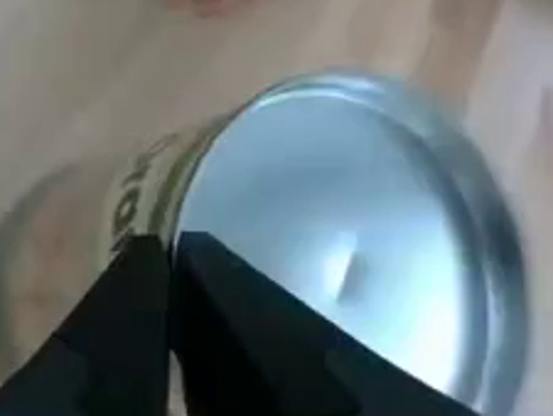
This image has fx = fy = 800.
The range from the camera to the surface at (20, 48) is 13 inches.
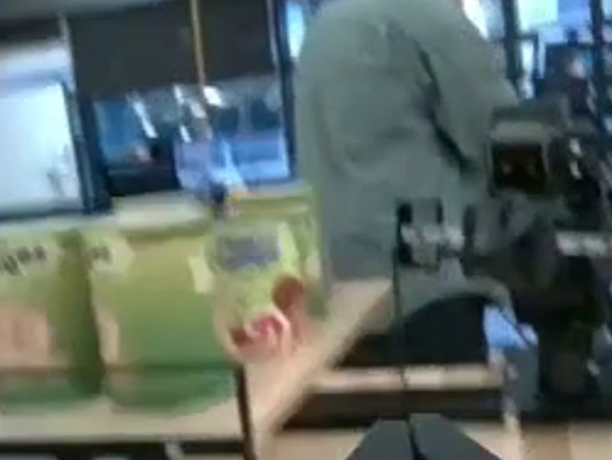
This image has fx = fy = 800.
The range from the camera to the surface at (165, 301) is 16 inches.
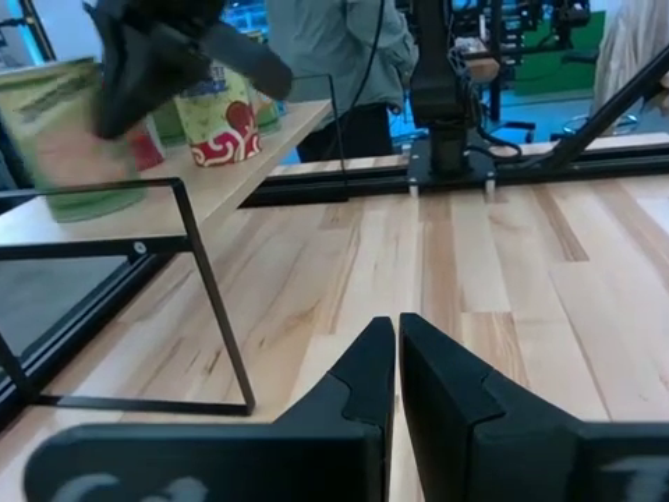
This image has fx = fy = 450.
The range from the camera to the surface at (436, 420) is 3 inches.
